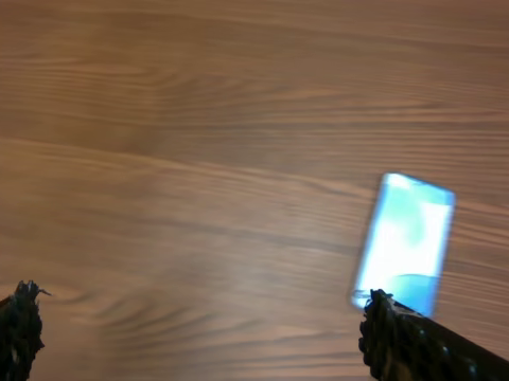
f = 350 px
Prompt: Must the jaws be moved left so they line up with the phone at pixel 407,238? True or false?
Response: false

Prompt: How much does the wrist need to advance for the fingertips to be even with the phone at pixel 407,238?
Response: 237 mm

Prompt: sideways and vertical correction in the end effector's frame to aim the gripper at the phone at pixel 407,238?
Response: 216 mm to the right, 135 mm down

